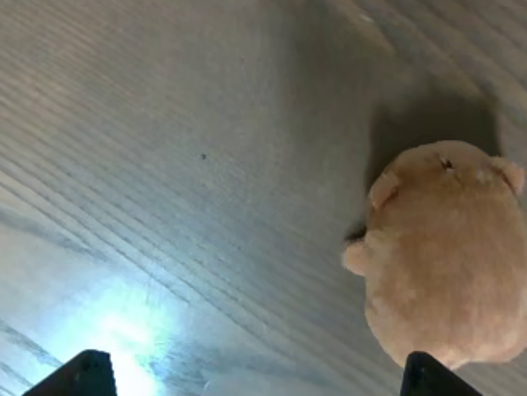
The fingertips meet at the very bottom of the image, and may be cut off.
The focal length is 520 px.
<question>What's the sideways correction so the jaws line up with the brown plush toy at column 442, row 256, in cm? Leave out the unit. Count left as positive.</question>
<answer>-8.2</answer>
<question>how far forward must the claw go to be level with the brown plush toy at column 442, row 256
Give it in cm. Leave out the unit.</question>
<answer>11.4</answer>
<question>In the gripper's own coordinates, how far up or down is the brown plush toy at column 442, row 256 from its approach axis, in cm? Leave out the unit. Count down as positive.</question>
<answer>4.8</answer>
